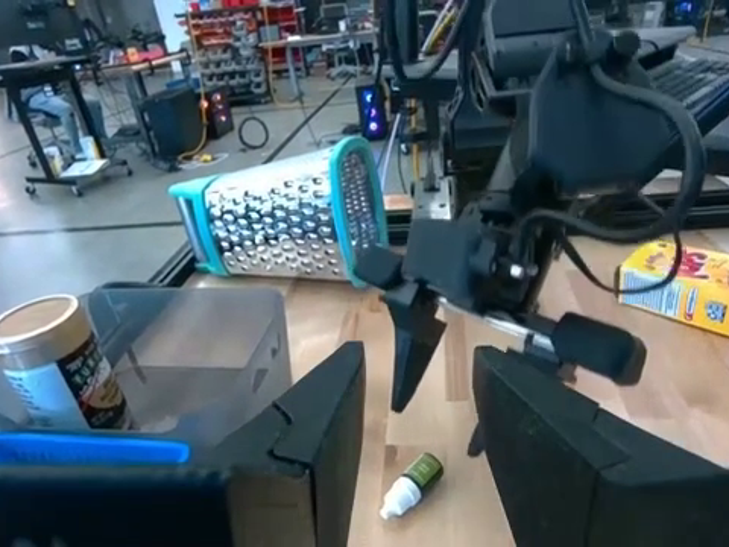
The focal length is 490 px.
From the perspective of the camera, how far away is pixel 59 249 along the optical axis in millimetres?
2930

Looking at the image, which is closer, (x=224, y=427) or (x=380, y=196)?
(x=224, y=427)

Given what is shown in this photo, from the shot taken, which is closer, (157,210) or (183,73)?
(157,210)

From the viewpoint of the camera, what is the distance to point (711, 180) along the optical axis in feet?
2.266

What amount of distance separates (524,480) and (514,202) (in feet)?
0.749

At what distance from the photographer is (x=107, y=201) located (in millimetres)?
3547

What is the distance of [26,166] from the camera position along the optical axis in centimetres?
444.7

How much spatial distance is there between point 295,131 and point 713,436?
14.480ft

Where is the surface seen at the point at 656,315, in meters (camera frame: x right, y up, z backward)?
(0.268, -0.038, -0.442)

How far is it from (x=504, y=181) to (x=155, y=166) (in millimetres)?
4399

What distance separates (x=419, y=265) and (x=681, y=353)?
0.895ft

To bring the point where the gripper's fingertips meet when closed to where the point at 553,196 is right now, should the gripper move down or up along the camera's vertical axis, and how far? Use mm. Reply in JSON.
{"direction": "up", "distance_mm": 61}

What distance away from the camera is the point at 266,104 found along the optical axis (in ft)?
17.519

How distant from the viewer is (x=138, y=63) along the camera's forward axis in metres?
3.914

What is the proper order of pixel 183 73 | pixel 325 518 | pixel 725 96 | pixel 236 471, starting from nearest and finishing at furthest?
pixel 236 471, pixel 325 518, pixel 725 96, pixel 183 73

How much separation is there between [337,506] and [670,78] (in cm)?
99.9

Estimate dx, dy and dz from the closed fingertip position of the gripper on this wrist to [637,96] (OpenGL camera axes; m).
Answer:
(0.109, 0.099, -0.106)

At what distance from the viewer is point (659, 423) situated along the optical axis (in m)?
0.338

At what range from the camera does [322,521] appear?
65 mm

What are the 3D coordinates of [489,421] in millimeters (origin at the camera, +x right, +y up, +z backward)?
(24, -28, -93)

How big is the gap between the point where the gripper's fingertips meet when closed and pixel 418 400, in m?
0.290

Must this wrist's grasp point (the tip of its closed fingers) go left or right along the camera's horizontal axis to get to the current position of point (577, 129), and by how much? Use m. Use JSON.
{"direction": "right", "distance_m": 0.086}

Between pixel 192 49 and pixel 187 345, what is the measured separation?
5031 millimetres

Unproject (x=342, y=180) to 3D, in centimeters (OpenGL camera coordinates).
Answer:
(-2.2, 9.2, -48.7)

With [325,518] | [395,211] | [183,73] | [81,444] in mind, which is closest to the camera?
[325,518]

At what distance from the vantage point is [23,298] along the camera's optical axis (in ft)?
8.047

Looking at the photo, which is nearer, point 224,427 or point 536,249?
point 536,249
